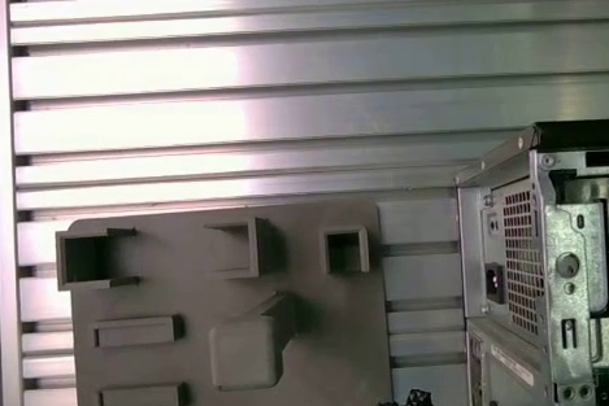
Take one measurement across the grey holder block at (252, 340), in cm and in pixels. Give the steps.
Actual size ~ 3.3 cm
Endpoints: (250, 312), (256, 388)
Size in the image = sqrt((256 - 250)**2 + (388 - 312)**2) = 76 px
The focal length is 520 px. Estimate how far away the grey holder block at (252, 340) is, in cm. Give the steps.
Depth = focal length * actual size / size in the image = 520 * 3.3 / 76 = 22.6 cm
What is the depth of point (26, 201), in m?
0.367
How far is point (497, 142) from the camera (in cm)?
37.3
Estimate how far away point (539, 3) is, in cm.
37.6
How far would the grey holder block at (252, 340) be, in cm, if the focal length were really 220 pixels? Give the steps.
Depth = focal length * actual size / size in the image = 220 * 3.3 / 76 = 9.6 cm
